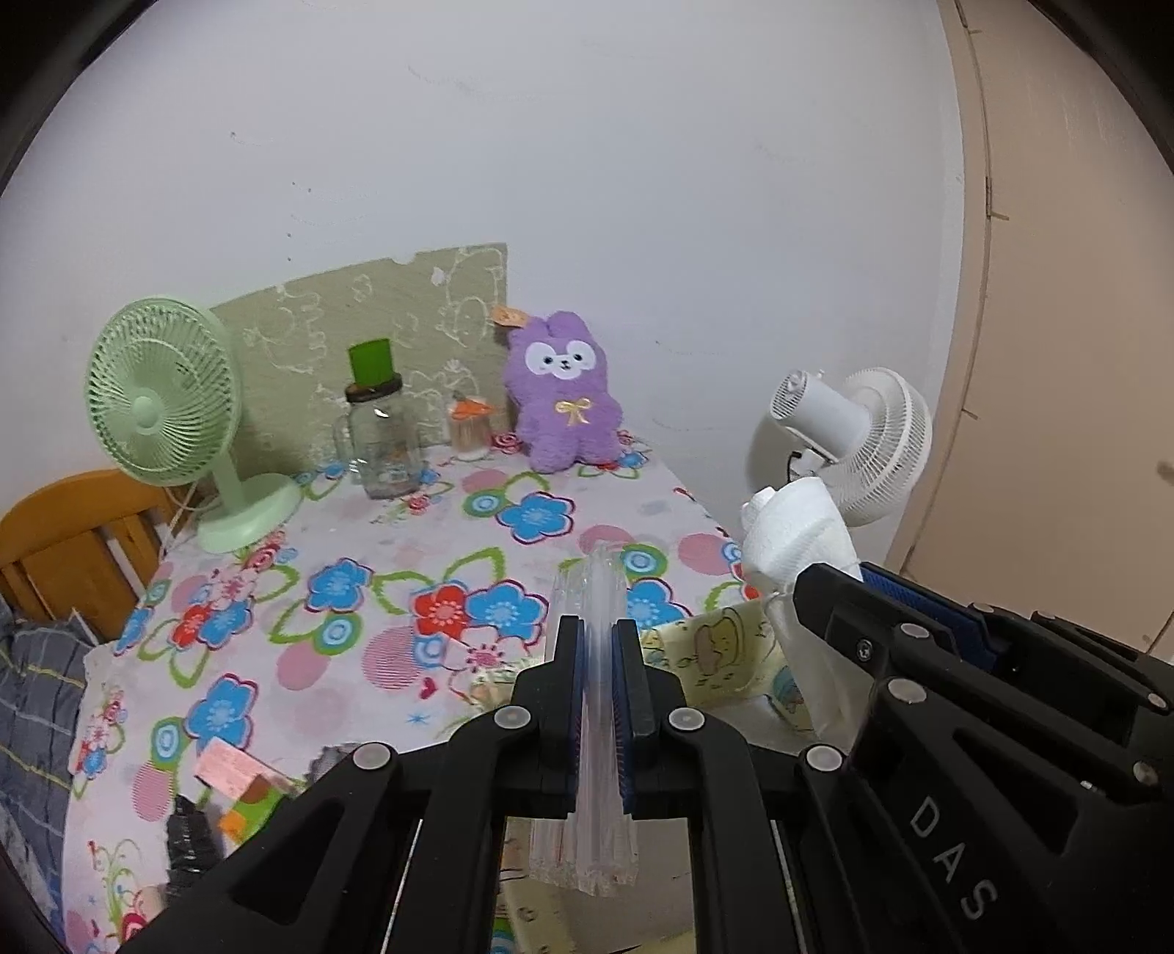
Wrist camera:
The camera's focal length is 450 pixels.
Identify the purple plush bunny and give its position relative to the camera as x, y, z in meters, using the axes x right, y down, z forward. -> (-0.035, -0.137, 0.537)
